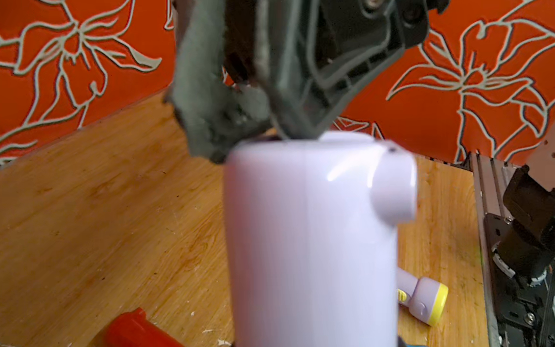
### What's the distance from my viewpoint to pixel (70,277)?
40.6 cm

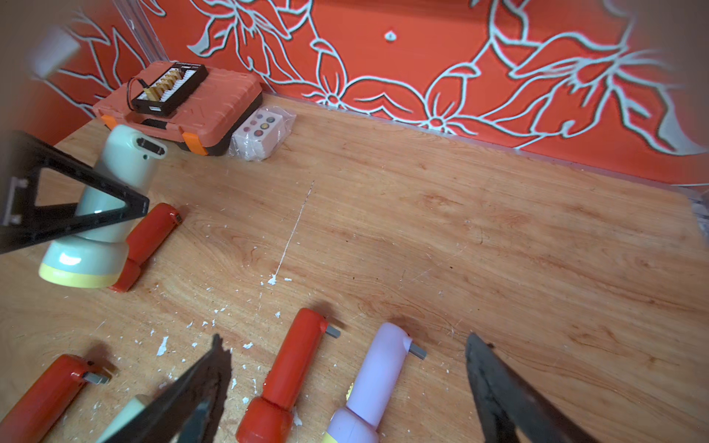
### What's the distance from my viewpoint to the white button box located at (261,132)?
45.5 cm

